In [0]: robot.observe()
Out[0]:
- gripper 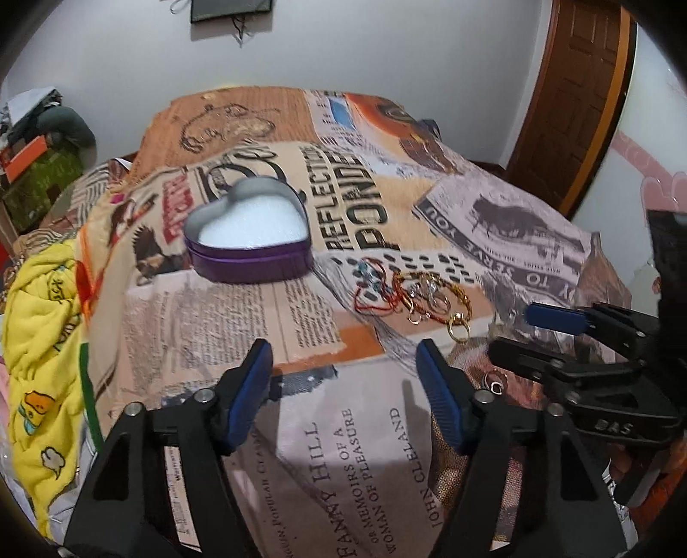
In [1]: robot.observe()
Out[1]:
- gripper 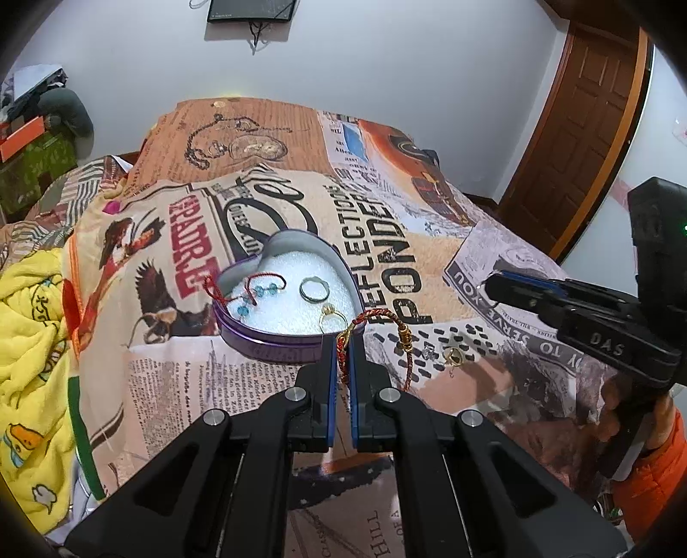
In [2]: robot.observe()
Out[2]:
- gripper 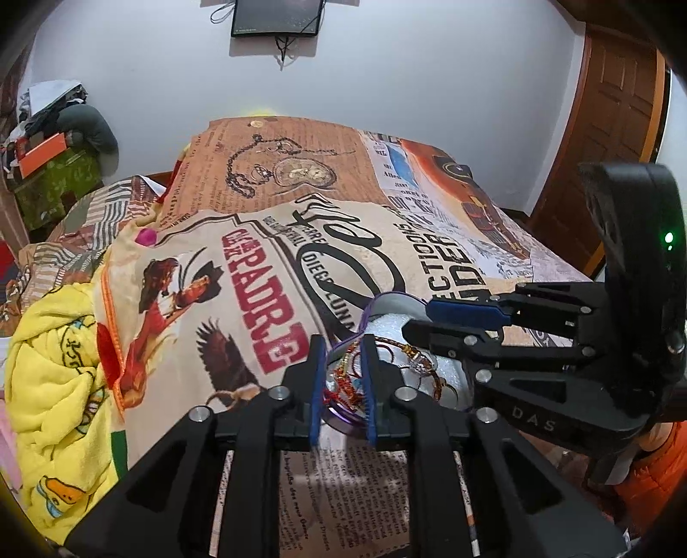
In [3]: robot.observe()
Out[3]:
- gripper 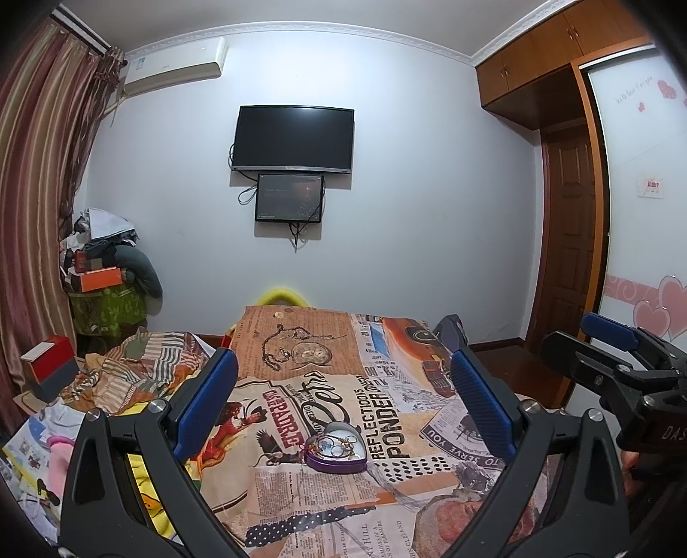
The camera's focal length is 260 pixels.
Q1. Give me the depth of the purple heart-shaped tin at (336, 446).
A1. About 36.8 cm.

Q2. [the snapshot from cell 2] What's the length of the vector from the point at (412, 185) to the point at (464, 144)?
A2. About 121.0 cm.

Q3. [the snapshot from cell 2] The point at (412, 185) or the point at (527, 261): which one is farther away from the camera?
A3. The point at (412, 185) is further.

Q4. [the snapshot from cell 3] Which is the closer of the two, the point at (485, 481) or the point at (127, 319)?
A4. Going with the point at (485, 481).

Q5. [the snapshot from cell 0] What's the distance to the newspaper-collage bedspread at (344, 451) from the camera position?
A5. The depth is 11.7 cm.

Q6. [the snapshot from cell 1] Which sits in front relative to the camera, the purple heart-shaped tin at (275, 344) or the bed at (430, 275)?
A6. It looks like the purple heart-shaped tin is nearer.

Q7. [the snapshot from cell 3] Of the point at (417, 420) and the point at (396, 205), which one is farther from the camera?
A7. The point at (396, 205) sits farther back.

